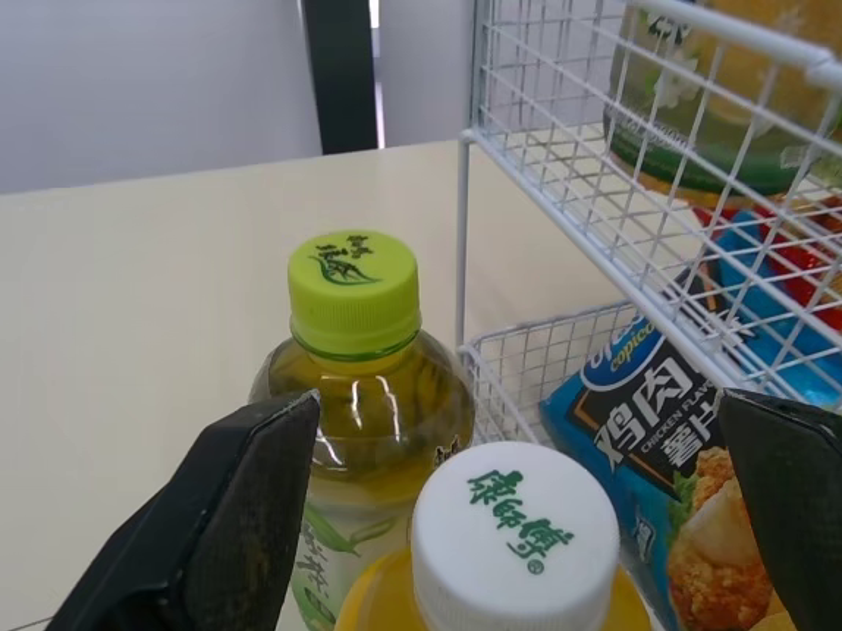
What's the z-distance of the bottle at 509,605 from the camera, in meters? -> Close to 0.072m.
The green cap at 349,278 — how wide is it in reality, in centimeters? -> Around 2.8cm, I'd say.
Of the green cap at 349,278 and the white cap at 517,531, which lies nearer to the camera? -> I'd say the white cap.
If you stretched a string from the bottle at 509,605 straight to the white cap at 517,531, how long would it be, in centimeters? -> Just about 1.0cm.
